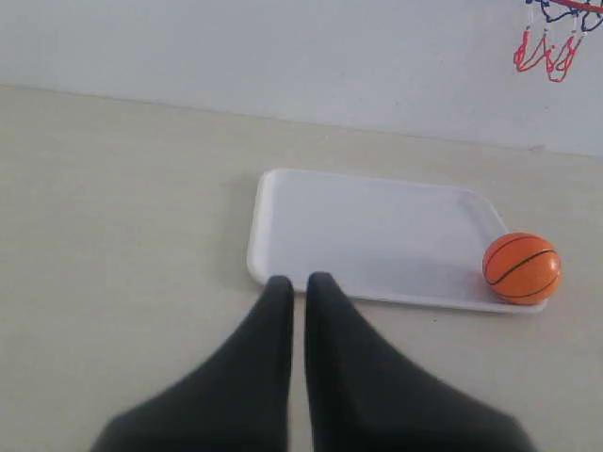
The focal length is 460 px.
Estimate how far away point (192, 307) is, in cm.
35.7
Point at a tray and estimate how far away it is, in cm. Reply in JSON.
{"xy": [367, 235], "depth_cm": 46.1}
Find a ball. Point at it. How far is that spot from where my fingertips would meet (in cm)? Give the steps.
Where the fingertips would meet: pixel (306, 328), depth ≈ 12.0 cm
Ball: pixel (522, 268), depth ≈ 37.0 cm
Ahead = object depth − fingertip depth = 37.0 − 12.0 = 25.0 cm
Right of the fingertips ≈ 17.4 cm
Down from the fingertips ≈ 1.9 cm
Straight-line distance = √(ahead² + right² + down²) = √(25.0² + 17.4² + 1.9²) = 30.5 cm
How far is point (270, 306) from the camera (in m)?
0.10
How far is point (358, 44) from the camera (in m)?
0.62
